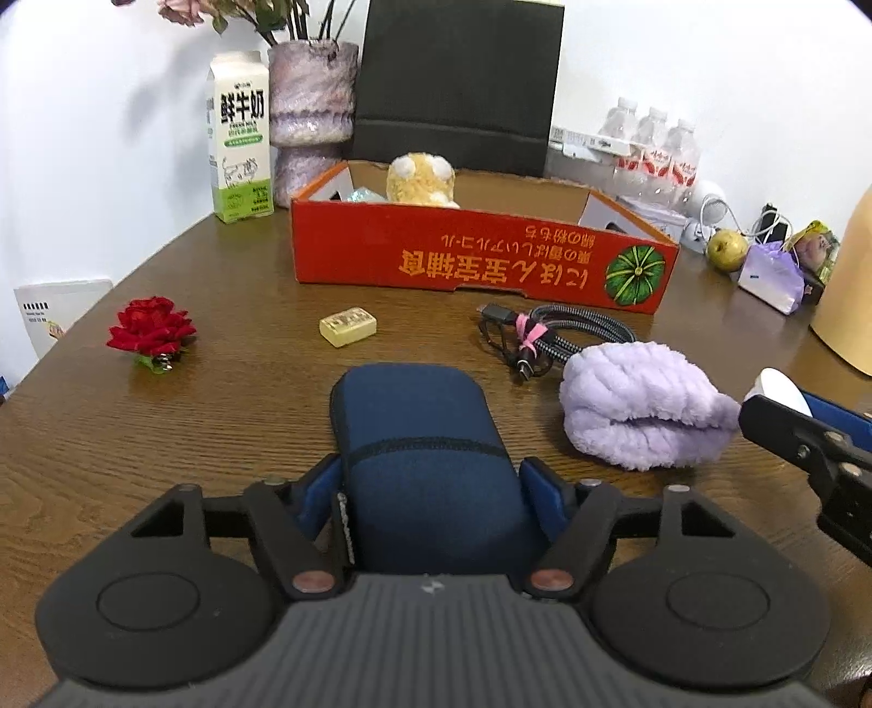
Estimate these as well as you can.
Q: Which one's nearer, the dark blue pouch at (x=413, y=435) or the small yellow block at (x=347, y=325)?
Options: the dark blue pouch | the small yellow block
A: the dark blue pouch
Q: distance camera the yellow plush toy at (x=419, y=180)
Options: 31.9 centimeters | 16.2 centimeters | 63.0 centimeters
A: 31.9 centimeters
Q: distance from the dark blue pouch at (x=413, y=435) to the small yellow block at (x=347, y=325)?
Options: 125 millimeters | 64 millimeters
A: 125 millimeters
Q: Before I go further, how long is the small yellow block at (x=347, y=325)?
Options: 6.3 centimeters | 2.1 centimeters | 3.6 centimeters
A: 3.6 centimeters
